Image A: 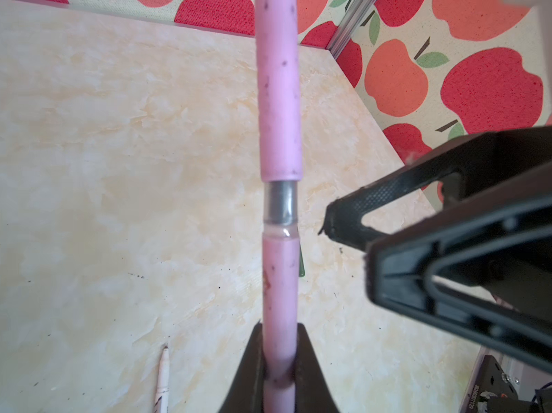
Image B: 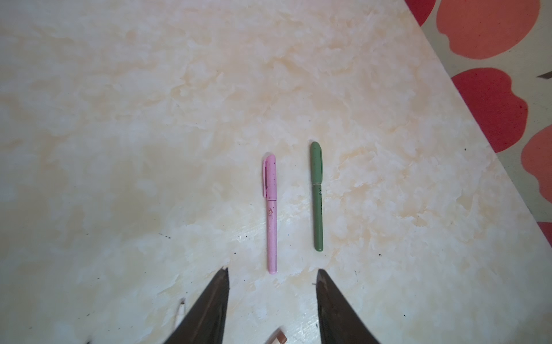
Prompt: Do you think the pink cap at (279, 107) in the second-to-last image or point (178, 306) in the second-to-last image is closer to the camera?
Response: the pink cap at (279, 107) in the second-to-last image

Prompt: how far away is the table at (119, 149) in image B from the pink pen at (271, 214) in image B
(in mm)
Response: around 196 millimetres

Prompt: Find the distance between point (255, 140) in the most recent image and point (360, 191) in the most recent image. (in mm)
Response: around 171 millimetres

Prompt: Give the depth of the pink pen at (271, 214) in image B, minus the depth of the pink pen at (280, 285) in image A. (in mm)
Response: 171 millimetres

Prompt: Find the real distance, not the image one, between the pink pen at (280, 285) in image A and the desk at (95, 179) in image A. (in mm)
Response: around 260 millimetres

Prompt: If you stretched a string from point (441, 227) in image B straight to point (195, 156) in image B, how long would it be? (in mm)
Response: around 382 millimetres

